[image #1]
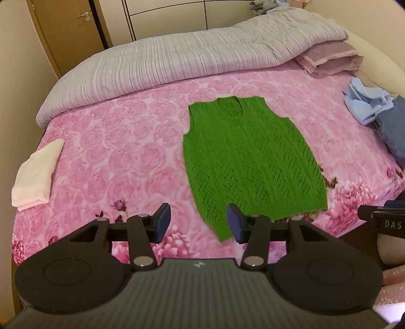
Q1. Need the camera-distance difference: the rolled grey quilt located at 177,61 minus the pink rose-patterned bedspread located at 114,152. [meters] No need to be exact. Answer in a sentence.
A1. Seen from the camera, the rolled grey quilt located at 177,61 lies further off than the pink rose-patterned bedspread located at 114,152 by about 0.17 m.

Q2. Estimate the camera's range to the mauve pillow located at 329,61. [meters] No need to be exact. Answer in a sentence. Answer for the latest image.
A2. The camera sees the mauve pillow located at 329,61 at a depth of 0.78 m.

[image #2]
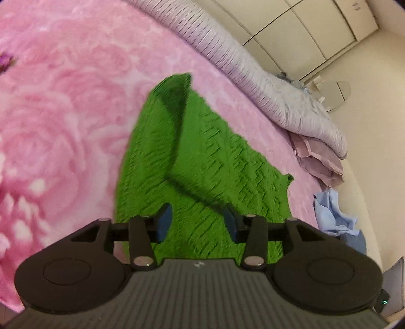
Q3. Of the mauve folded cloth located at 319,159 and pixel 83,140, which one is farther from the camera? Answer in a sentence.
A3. Between pixel 83,140 and the mauve folded cloth located at 319,159, the greater distance from the camera belongs to the mauve folded cloth located at 319,159.

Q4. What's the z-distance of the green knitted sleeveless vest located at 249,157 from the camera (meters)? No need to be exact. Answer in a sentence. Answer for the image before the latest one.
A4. The depth of the green knitted sleeveless vest located at 249,157 is 0.55 m.

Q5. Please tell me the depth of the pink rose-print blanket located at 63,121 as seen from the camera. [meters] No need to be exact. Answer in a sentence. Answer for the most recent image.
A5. The pink rose-print blanket located at 63,121 is at a depth of 0.16 m.

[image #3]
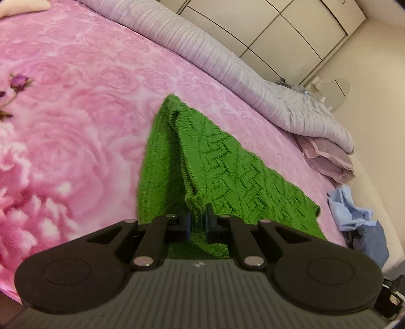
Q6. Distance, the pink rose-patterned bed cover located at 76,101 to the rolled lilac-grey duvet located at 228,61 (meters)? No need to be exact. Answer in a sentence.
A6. The straight-line distance between the pink rose-patterned bed cover located at 76,101 and the rolled lilac-grey duvet located at 228,61 is 0.66 m.

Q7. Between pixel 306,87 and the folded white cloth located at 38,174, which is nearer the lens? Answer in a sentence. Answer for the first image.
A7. Between the folded white cloth located at 38,174 and pixel 306,87, the one more in the foreground is the folded white cloth located at 38,174.

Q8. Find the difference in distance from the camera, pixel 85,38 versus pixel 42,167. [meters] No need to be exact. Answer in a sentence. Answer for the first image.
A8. The front-to-back separation from pixel 42,167 back to pixel 85,38 is 0.86 m.

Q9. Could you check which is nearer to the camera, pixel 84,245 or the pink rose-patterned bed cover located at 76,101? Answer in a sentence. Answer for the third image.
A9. In the depth comparison of pixel 84,245 and the pink rose-patterned bed cover located at 76,101, the closer one is pixel 84,245.

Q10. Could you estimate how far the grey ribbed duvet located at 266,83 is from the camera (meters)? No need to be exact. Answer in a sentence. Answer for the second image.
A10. Along the camera's viewing axis, the grey ribbed duvet located at 266,83 is 0.76 m out.

